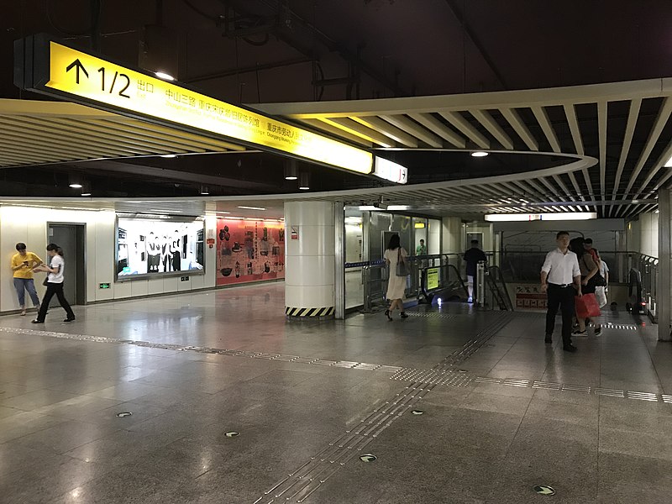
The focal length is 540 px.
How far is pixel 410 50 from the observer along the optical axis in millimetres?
6492

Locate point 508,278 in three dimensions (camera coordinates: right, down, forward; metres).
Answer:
(5.86, 0.90, 18.39)

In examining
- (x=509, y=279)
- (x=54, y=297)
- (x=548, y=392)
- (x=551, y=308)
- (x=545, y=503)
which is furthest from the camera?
(x=509, y=279)

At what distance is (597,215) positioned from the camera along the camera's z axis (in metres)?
17.0

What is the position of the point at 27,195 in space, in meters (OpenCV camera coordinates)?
(-6.46, -1.19, 11.34)

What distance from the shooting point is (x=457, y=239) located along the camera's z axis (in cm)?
2103

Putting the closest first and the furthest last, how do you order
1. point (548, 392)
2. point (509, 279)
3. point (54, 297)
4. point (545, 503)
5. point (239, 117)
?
1. point (545, 503)
2. point (239, 117)
3. point (548, 392)
4. point (54, 297)
5. point (509, 279)

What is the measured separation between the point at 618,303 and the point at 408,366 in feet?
36.3

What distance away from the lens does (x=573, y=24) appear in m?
6.00

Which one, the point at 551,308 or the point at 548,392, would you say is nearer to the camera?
the point at 548,392

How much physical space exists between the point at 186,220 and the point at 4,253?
6.00 m

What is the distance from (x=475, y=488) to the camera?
346cm

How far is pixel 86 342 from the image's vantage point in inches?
348

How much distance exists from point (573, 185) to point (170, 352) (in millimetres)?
6941

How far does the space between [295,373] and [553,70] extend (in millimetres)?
5183

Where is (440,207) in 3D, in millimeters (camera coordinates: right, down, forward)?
(2342, -988, 12141)

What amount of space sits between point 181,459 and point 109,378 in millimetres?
2894

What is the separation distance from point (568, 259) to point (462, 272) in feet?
39.9

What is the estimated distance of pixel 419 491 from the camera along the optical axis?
11.2ft

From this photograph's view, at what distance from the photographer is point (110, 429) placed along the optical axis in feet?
15.1

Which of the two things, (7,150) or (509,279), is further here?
(509,279)

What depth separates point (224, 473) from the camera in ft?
12.1

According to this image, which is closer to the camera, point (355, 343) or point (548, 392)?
point (548, 392)
